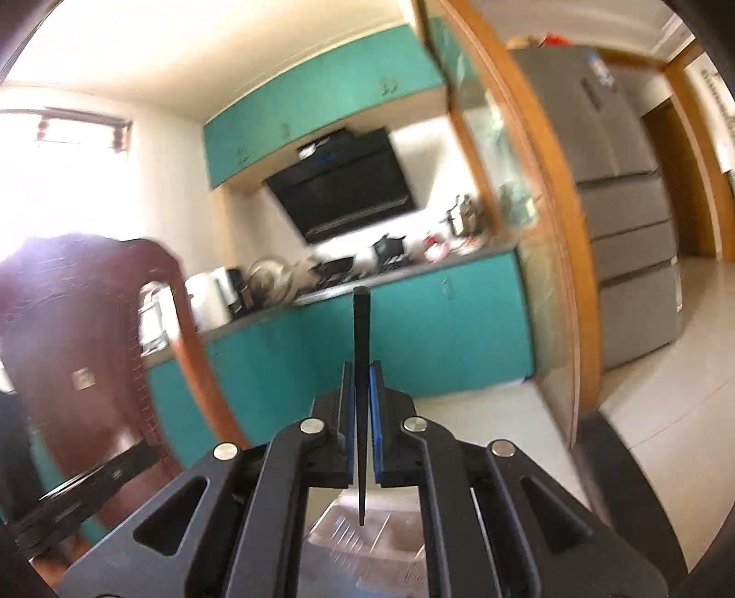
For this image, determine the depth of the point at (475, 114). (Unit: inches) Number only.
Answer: 45.8
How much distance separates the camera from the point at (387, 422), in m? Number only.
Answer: 0.086
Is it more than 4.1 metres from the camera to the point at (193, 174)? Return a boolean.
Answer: false
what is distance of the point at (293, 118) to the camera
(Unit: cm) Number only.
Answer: 156.6
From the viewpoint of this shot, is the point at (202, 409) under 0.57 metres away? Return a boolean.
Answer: true
